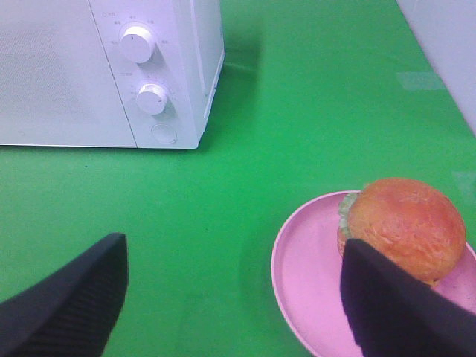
How is the round flush button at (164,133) positioned relative to the camera? Give its x, y, z in centimetres, where the axes are x right, y down, z forward.
(-10.4, -4.4, 52.2)
Report x, y, z in centimetres for the round white dial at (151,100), relative to the camera, with axes x right, y down, z forward.
(-10.9, -8.0, 46.4)
In the camera's frame, with x right, y down, z forward, what is the (x, y, z) position of the burger in centimetres?
(14.7, 4.6, 33.6)
